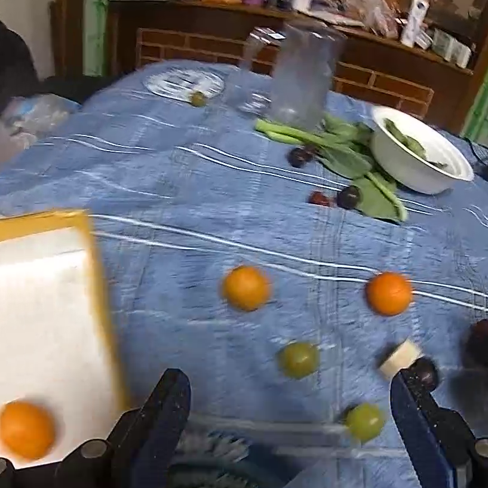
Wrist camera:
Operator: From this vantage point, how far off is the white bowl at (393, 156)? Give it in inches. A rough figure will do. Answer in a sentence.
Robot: The white bowl at (393, 156) lies at roughly 16 in from the camera.
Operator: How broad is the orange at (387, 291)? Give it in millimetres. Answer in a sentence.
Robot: To grasp the orange at (387, 291), the gripper must open about 36 mm.
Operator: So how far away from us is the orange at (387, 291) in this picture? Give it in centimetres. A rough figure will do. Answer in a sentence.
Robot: From the viewpoint of this photo, the orange at (387, 291) is 27 cm away.
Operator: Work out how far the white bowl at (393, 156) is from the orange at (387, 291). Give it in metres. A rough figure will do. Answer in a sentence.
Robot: The distance separating the white bowl at (393, 156) and the orange at (387, 291) is roughly 0.20 m.
